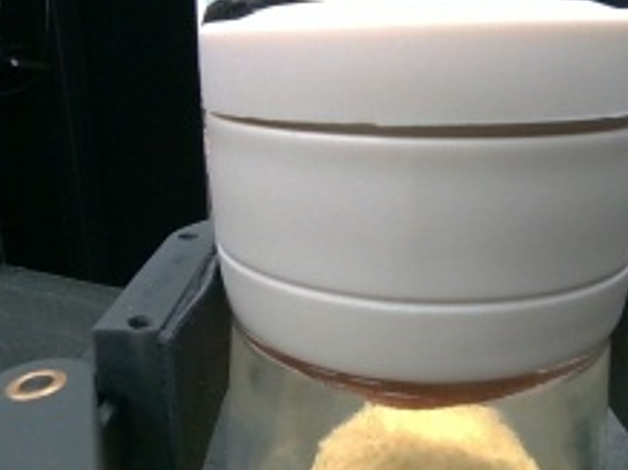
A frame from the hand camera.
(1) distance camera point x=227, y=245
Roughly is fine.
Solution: Somewhere near 0.08 metres.
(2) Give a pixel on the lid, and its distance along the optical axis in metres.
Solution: x=434, y=55, 0.06 metres
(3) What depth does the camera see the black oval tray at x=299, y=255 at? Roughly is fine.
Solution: There isn't a black oval tray in this view.
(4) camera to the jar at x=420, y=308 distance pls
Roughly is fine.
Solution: The depth is 0.06 metres.
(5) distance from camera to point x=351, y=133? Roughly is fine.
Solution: 0.06 metres, roughly.
